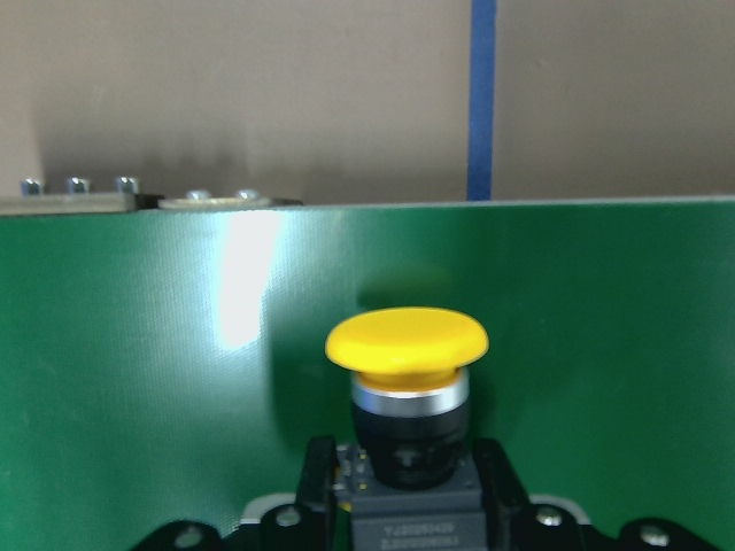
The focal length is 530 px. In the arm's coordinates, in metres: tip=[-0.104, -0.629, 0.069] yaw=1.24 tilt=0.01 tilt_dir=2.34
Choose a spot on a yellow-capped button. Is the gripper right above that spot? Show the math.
Yellow-capped button: pixel (402, 349)
Where the gripper would land: (411, 468)
Offset right in the picture ≈ -0.003 m
Offset up in the picture ≈ 0.043 m
Picture right, in the arm's axes = (cos(yaw), sin(yaw)) = (cos(1.24), sin(1.24)) = (0.325, 0.946)
Picture up, in the arm's axes = (-sin(yaw), cos(yaw)) = (-0.946, 0.325)
Move = offset right · picture right + offset up · picture up = -0.003 · (0.325, 0.946) + 0.043 · (-0.946, 0.325) = (-0.042, 0.011) m
New position = tip + move = (-0.104, -0.629) + (-0.042, 0.011) = (-0.146, -0.618) m
Length of the move = √((-0.042)² + 0.011²) = 0.043 m
Lined up (within 0.02 m)? 0.043 ≥ 0.02, so no
